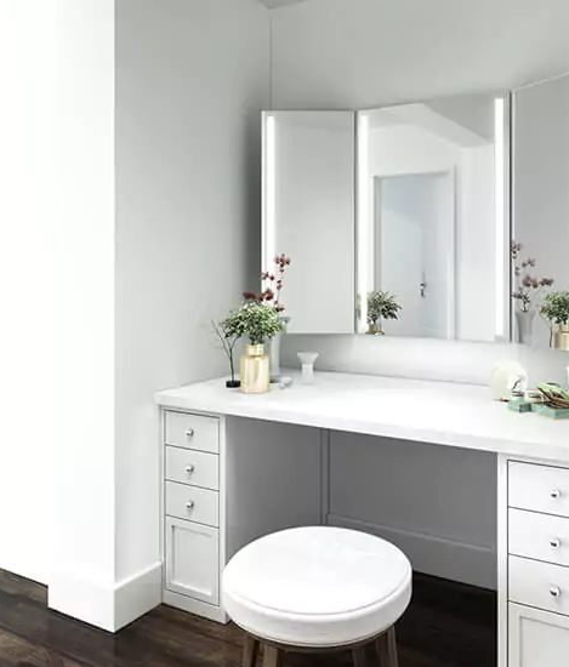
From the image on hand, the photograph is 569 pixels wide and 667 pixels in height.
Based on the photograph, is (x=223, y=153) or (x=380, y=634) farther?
(x=223, y=153)

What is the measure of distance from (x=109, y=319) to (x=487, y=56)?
1.65 metres

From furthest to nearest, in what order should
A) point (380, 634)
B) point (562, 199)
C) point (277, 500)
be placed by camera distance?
point (277, 500), point (562, 199), point (380, 634)

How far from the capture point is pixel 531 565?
1.71 metres

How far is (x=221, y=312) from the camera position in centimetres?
278

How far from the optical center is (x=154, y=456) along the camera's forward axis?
250cm

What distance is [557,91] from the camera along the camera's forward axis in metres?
2.17

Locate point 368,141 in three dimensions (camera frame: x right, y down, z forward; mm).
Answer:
(333, -763, 2621)

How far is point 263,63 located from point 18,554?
2286 millimetres

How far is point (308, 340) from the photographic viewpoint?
291 centimetres

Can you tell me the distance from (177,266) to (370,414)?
97cm

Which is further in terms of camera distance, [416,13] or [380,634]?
[416,13]

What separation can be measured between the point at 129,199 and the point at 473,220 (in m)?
1.22

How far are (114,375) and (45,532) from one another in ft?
2.64

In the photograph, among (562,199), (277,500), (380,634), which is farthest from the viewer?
(277,500)

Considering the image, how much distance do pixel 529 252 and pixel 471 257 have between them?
0.72ft

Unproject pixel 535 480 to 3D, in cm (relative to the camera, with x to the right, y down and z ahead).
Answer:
(65, 38, 170)

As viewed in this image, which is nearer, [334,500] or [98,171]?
[98,171]

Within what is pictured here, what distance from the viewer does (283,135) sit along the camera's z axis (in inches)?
107

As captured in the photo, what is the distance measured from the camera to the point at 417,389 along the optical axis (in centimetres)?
246

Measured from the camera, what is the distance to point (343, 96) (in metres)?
2.74

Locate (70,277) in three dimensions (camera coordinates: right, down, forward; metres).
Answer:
(-0.75, -0.20, 2.43)

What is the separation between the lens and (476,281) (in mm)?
2410
